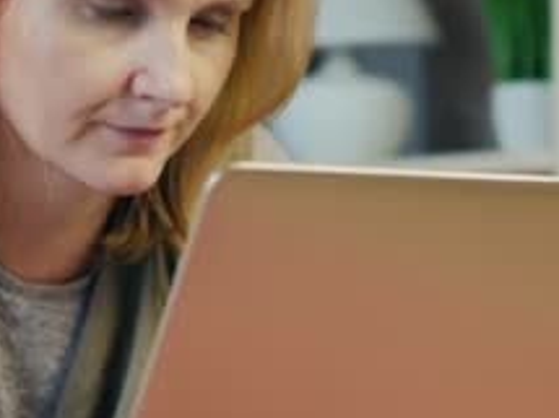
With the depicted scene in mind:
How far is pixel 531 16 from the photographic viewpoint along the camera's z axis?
2.32 meters

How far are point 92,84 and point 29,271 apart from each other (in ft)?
0.74

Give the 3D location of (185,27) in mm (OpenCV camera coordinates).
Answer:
(-56, -109, 1228)

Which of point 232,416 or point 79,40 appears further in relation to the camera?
point 79,40

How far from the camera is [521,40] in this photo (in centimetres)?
233

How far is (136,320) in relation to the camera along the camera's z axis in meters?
1.41

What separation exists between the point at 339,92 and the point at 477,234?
148 centimetres

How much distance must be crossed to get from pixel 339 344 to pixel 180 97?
318 millimetres

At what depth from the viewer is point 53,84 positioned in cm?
122

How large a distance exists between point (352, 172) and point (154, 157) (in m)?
0.37

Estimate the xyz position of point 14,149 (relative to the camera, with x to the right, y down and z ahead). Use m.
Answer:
(-0.17, -0.04, 1.34)

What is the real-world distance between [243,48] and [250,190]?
503mm

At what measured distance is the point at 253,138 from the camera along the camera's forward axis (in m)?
1.50

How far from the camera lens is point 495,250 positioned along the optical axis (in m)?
0.94

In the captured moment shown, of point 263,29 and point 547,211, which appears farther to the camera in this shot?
point 263,29

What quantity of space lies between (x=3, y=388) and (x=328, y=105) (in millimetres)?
1071

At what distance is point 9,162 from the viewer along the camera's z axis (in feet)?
4.42

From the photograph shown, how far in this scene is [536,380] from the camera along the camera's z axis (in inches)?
39.4

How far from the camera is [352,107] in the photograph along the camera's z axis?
2.39m

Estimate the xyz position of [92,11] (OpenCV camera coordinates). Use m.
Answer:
(-0.11, -0.12, 1.21)

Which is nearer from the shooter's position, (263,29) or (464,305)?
(464,305)
